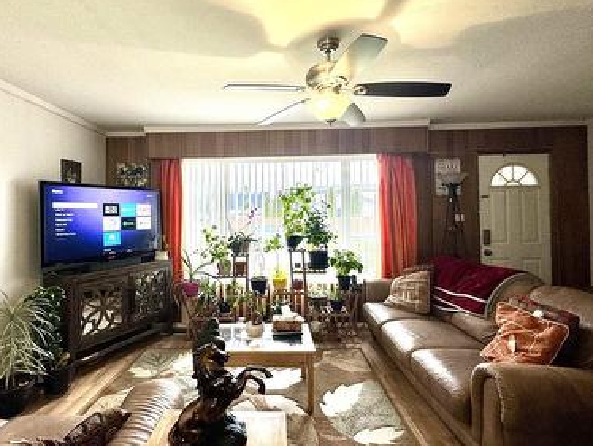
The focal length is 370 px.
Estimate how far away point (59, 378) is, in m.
2.812
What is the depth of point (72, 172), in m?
3.808
